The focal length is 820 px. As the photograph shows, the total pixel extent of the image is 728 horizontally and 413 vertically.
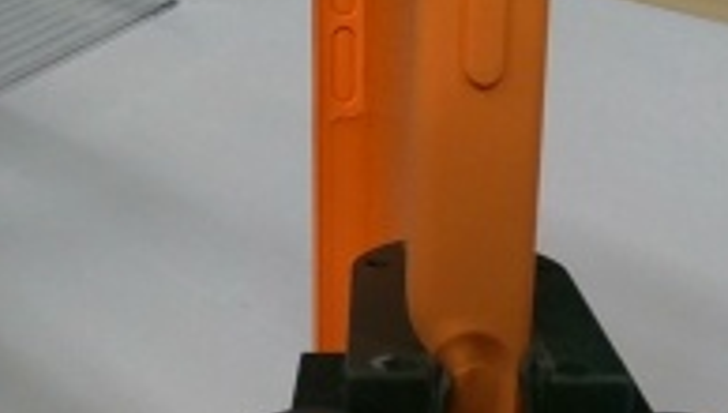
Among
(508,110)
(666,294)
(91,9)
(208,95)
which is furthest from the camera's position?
(91,9)

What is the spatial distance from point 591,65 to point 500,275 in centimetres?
26.9

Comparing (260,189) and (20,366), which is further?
(260,189)

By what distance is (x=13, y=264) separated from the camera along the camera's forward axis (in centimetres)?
24.1

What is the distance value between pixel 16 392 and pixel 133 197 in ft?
0.264

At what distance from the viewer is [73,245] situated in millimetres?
247

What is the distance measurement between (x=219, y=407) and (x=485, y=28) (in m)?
0.151

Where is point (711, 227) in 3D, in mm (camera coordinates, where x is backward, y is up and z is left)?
(-246, -6, -105)

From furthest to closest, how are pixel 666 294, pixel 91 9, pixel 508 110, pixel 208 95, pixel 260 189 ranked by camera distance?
pixel 91 9 > pixel 208 95 > pixel 260 189 > pixel 666 294 > pixel 508 110

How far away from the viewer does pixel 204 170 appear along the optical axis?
27.5 cm

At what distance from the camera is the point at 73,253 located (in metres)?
0.244

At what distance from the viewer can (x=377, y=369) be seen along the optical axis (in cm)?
7.2

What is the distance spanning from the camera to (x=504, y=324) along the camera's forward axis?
74mm

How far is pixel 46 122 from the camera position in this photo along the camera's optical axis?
0.304 metres

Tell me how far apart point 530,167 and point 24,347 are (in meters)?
0.182

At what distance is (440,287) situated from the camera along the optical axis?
7.4 cm

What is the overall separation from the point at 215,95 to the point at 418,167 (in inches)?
9.95

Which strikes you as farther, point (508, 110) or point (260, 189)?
point (260, 189)

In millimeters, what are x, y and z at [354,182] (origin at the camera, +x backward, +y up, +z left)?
(-122, 4, 1)

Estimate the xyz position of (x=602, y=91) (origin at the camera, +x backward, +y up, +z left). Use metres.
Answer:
(-0.308, 0.043, -0.090)

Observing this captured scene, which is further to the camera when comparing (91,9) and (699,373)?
(91,9)

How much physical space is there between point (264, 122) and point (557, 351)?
0.768ft

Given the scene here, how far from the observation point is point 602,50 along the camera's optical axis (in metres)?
0.335
